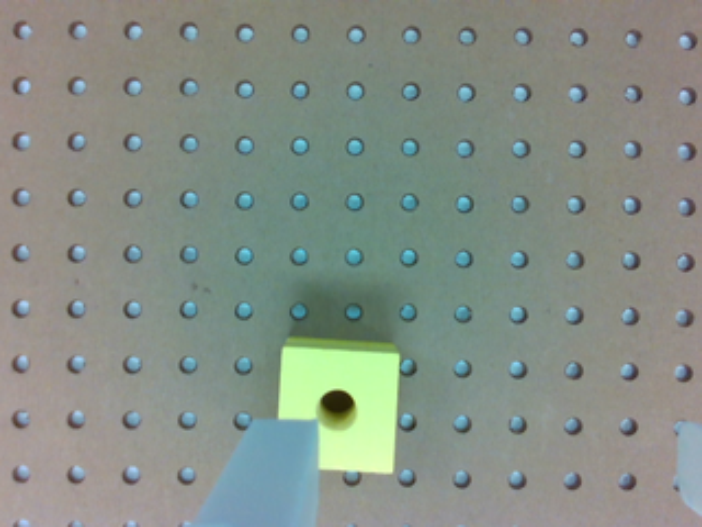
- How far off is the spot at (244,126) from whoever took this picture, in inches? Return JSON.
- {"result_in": 12.1}
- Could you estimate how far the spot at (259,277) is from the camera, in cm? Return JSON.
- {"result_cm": 30.9}
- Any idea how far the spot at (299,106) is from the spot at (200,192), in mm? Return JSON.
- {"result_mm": 60}
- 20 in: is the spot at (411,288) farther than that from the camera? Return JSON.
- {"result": false}
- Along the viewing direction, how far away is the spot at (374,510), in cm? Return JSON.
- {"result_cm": 31.1}
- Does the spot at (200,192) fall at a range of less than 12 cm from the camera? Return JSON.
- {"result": false}
